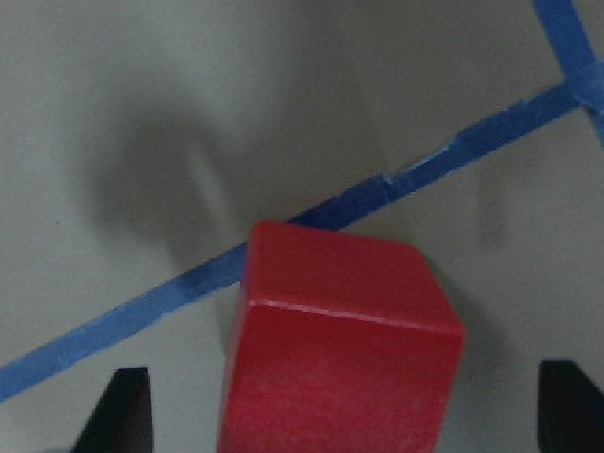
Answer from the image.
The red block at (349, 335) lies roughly 3 cm from the fingertips.
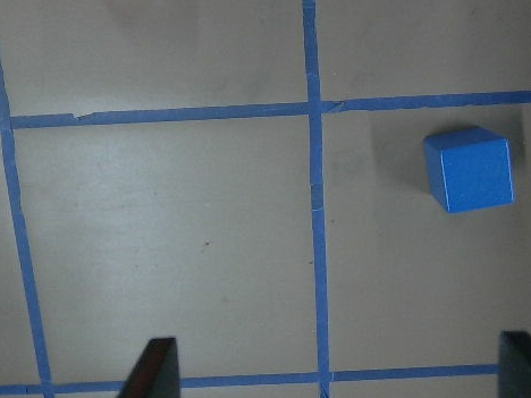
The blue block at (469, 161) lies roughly 25 cm from the fingertips.
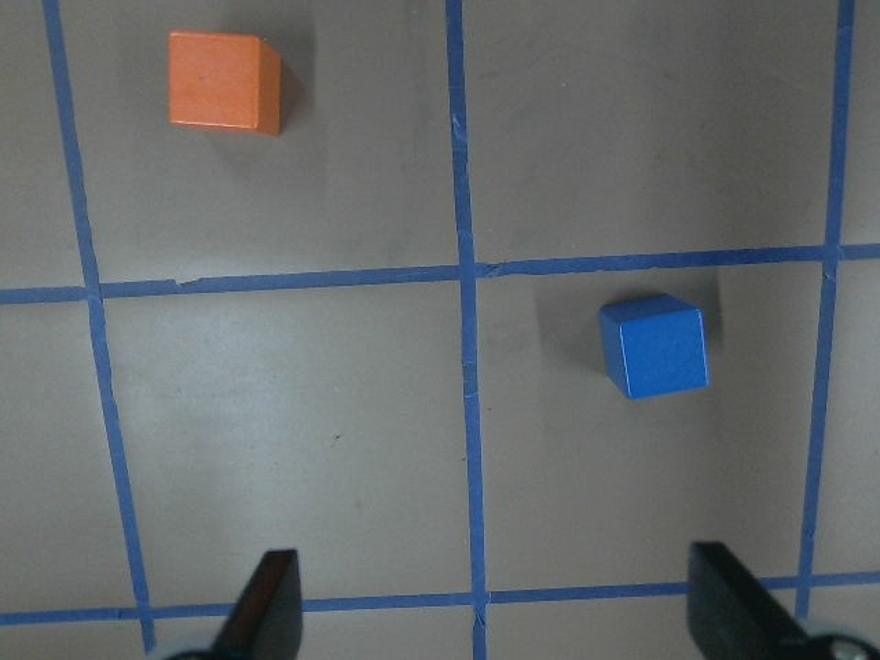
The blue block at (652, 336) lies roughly 25 cm from the fingertips.
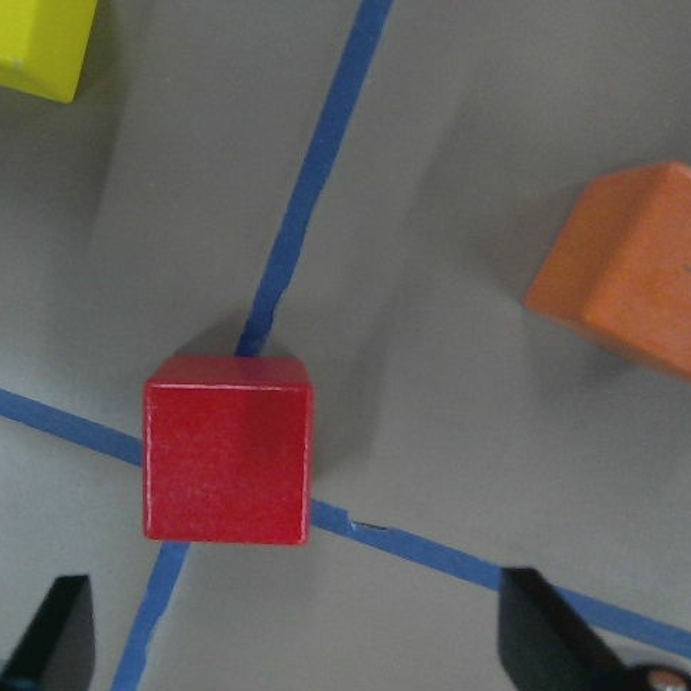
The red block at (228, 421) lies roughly 5 cm from the fingertips.
